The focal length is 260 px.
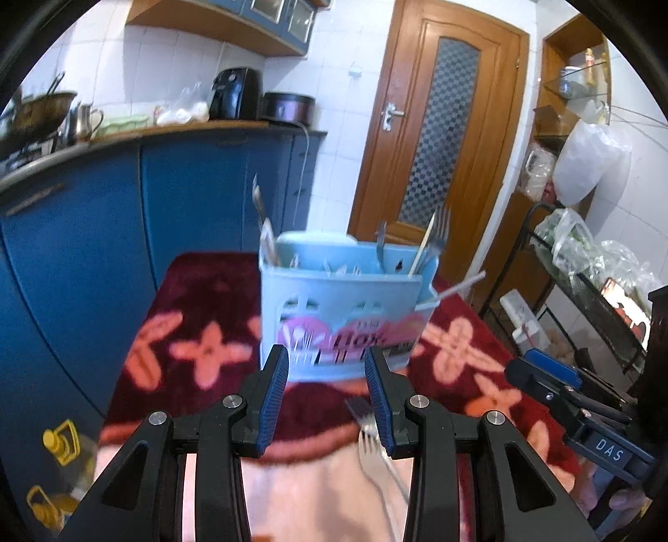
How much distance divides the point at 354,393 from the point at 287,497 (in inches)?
5.49

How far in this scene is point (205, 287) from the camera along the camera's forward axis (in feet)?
1.255

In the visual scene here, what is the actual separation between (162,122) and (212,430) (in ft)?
3.622

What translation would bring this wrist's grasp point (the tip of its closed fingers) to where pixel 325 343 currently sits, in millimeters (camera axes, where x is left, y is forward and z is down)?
(3, 118, 22)

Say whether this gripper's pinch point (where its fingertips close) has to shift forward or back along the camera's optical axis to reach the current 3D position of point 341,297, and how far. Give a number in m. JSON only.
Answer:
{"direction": "forward", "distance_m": 0.091}

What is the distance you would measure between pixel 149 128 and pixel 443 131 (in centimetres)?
143.4

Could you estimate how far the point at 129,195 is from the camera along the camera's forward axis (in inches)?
17.57

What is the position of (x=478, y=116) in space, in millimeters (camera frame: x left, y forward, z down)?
(-863, 1064, -981)

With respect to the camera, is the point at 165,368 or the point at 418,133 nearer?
the point at 165,368

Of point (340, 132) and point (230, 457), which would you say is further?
point (340, 132)

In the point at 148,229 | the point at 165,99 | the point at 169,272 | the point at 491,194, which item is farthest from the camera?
the point at 491,194

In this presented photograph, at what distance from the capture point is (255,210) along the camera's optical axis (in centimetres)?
105.6

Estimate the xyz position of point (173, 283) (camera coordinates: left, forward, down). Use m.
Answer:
(0.259, 0.375, -0.004)

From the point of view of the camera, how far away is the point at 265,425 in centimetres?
7.5

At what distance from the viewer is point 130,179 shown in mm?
430

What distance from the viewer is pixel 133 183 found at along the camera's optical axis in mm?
445

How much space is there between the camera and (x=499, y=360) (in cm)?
34.3

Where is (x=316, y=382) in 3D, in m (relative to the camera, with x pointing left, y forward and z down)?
(0.014, 0.279, 0.110)

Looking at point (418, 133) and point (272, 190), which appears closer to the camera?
point (272, 190)

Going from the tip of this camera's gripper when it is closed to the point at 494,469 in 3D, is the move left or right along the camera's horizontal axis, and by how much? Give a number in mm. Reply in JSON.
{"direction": "right", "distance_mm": 43}

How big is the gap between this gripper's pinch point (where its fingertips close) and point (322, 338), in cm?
11.5

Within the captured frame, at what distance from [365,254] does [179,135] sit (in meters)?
0.611

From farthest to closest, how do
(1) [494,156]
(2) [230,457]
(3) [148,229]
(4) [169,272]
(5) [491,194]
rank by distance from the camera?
(5) [491,194] > (1) [494,156] > (3) [148,229] > (4) [169,272] > (2) [230,457]

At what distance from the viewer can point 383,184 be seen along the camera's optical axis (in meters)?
1.460

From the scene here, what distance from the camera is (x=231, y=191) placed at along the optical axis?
0.848 metres

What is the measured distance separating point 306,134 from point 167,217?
86.6 cm

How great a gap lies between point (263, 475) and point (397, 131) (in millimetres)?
1586
